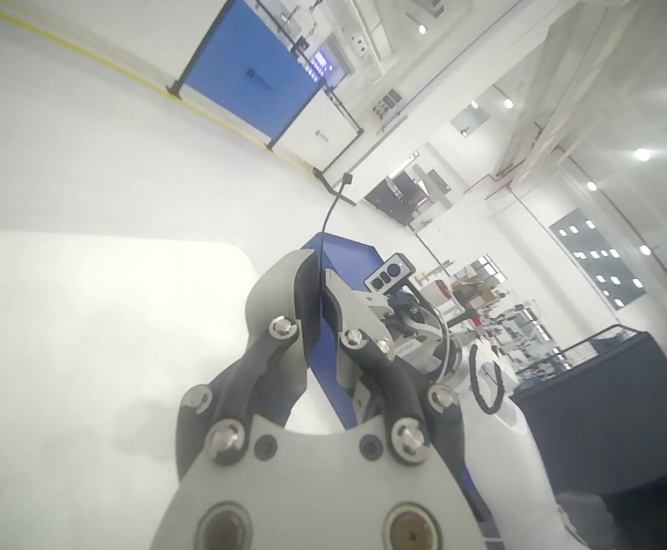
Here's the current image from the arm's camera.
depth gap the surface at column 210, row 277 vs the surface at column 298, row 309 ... 0.38m
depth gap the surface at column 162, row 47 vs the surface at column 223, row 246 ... 1.49m
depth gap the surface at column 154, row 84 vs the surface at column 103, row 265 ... 1.87m
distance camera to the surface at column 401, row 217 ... 6.68m
